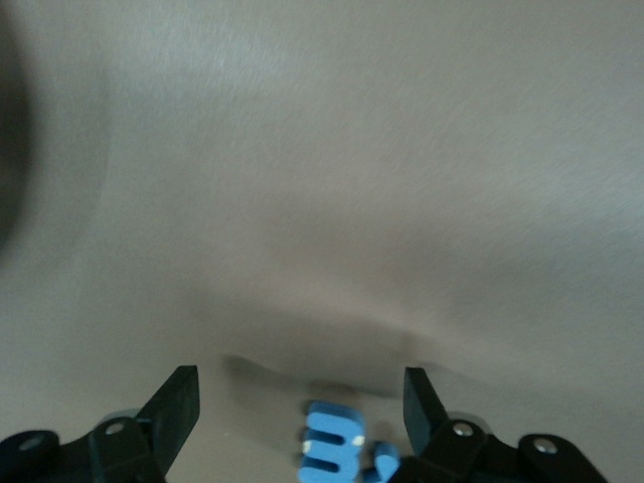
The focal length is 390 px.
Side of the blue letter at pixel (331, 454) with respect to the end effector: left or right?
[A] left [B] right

[B] right

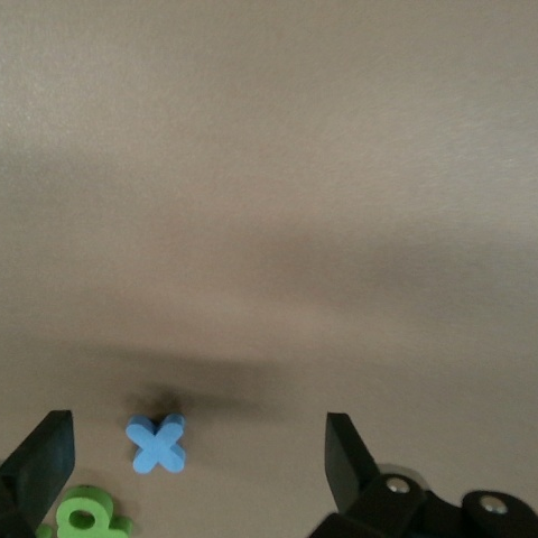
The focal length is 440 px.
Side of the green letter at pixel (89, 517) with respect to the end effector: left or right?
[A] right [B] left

[B] left

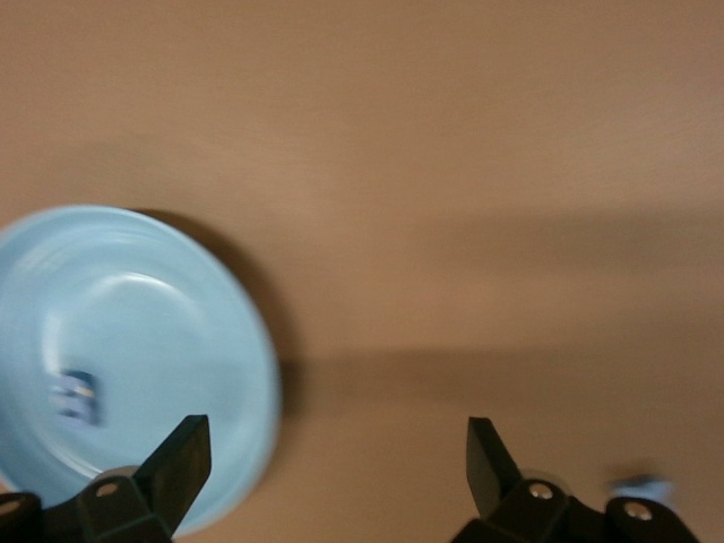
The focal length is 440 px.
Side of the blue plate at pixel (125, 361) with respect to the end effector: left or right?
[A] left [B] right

[A] left

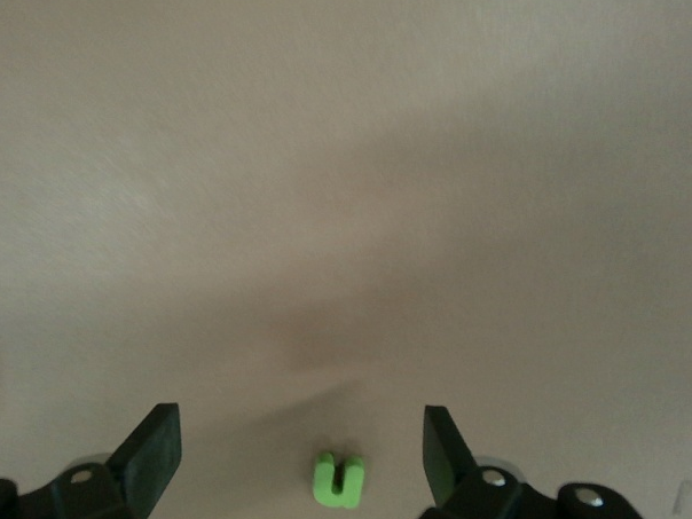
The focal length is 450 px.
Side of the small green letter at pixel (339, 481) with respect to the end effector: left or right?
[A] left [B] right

[B] right

